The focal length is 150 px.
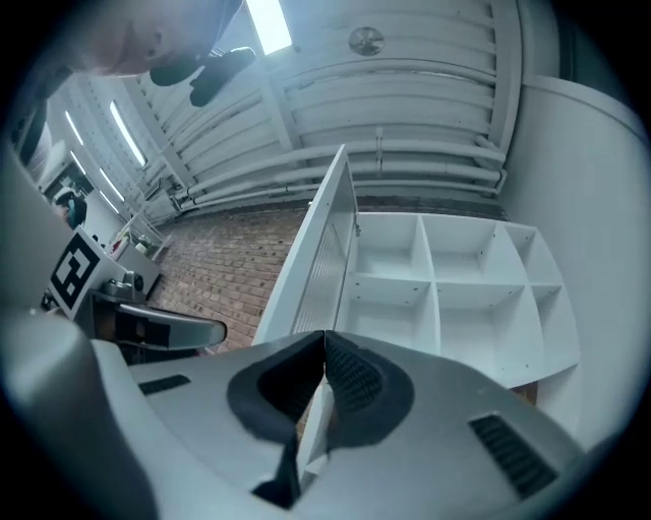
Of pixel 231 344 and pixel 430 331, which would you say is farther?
pixel 231 344

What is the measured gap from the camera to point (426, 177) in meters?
0.964

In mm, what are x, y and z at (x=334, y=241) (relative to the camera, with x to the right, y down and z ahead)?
(21, -35, 340)

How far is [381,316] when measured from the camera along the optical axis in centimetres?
58.7

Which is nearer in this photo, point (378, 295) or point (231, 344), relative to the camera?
point (378, 295)

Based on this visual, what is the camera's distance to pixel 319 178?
1228mm

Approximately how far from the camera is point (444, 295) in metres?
0.450

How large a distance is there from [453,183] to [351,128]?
952 mm

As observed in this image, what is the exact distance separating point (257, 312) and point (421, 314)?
0.797m

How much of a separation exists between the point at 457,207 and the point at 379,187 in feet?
2.149

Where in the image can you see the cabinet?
(448, 290)

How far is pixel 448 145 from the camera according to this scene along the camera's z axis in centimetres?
70.8

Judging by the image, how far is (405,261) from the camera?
2.356ft

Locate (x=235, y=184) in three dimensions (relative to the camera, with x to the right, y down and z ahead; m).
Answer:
(-0.991, -0.807, 1.477)

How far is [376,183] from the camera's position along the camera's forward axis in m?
1.099

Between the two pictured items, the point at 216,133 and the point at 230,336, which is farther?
the point at 216,133

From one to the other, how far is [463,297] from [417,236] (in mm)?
301

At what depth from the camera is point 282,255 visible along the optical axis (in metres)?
1.028
